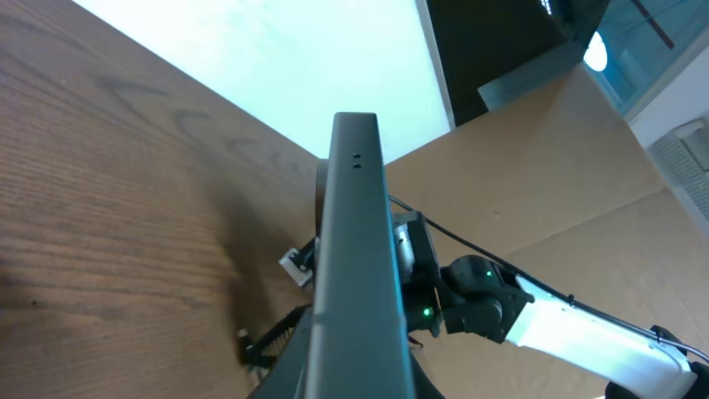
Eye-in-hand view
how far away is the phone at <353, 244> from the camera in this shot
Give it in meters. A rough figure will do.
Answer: Around 0.08 meters.
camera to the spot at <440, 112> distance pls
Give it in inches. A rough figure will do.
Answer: Somewhere near 40 inches.
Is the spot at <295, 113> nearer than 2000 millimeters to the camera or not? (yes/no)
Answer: yes
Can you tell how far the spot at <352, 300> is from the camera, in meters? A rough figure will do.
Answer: It's about 0.07 meters away.
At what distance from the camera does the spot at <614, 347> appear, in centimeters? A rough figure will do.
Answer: Somewhere near 34 centimeters.
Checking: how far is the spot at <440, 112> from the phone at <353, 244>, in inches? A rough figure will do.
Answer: Looks like 39 inches.
